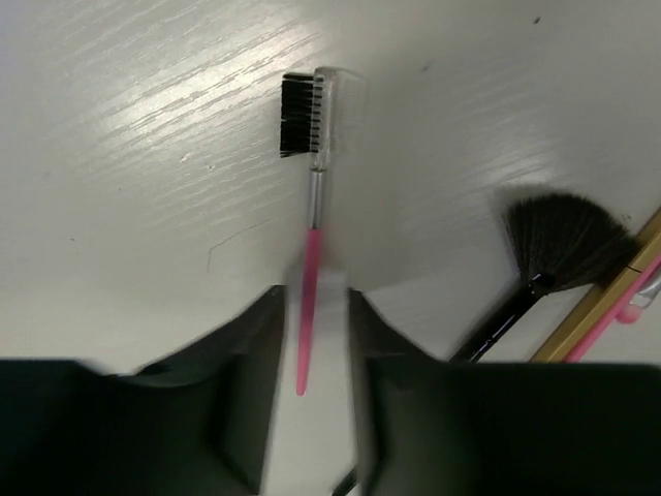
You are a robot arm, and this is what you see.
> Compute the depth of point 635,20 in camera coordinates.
0.109 m from the camera.
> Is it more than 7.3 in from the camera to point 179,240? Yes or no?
no
